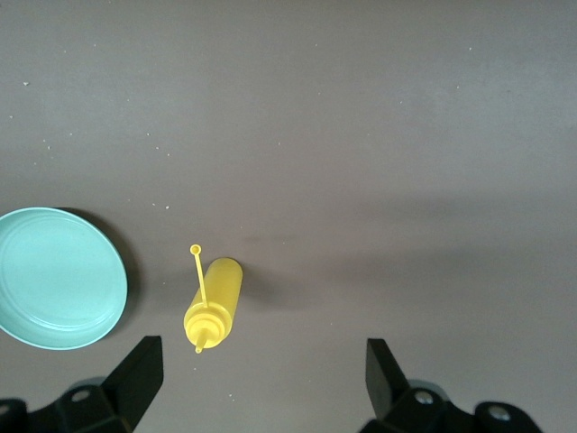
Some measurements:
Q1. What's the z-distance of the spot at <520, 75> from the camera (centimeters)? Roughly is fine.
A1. The camera is 43 centimeters from the spot at <520, 75>.

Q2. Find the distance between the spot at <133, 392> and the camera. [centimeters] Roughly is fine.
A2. Its depth is about 12 centimeters.

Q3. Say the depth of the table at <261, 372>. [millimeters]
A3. Approximately 513 millimeters.

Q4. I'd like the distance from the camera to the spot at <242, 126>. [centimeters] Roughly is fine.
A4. Around 44 centimeters.

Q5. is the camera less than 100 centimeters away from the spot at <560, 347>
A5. yes

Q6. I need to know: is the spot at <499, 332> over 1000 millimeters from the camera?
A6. no

